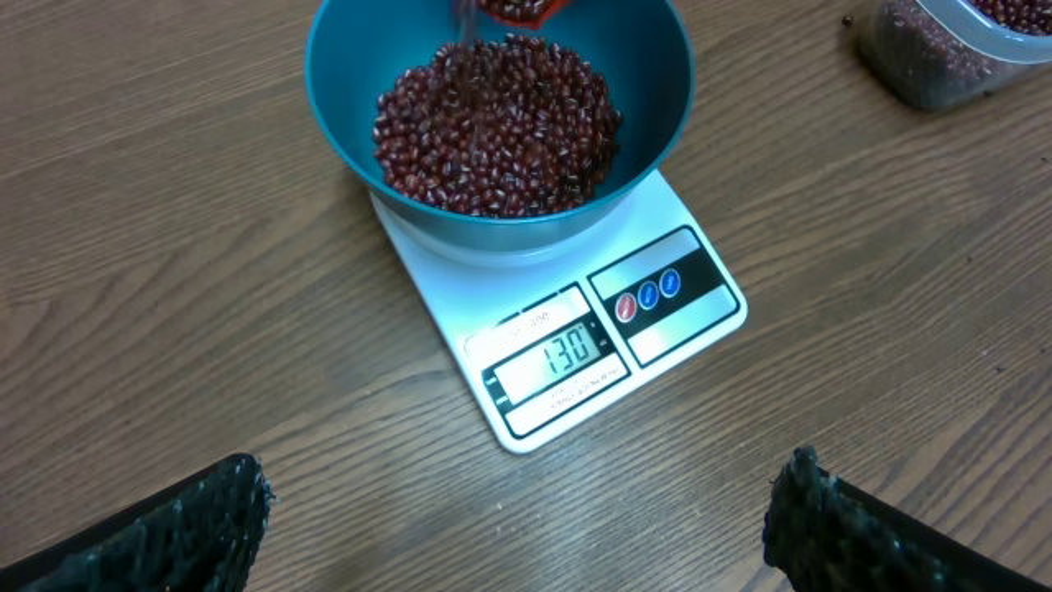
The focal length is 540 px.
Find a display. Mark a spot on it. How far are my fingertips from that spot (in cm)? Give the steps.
Where the fingertips would meet: at (522, 487), depth: about 9.5 cm
Display: at (567, 351), depth: about 26.9 cm
Forward = object depth - fingertip depth = 26.9 - 9.5 = 17.4 cm
Right of the fingertips: about 2.1 cm
Down from the fingertips: about -0.7 cm
Total distance = sqrt(forward^2 + right^2 + down^2) = sqrt(17.4^2 + 2.1^2 + (-0.7)^2) = 17.5 cm
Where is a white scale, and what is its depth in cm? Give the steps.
Pixel: (571, 318)
Opposite edges: (441, 330), (679, 199)
Size in the image = sqrt((679 - 441)^2 + (330 - 199)^2) = 272 px
Actual size: about 14.9 cm
Distance from the camera = focal length * actual size / size in the image = 540 * 14.9 / 272 = 29.6 cm
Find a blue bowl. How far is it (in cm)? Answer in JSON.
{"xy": [378, 38], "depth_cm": 26.6}
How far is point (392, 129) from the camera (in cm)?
26.8
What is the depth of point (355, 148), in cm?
24.5
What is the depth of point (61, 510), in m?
0.25
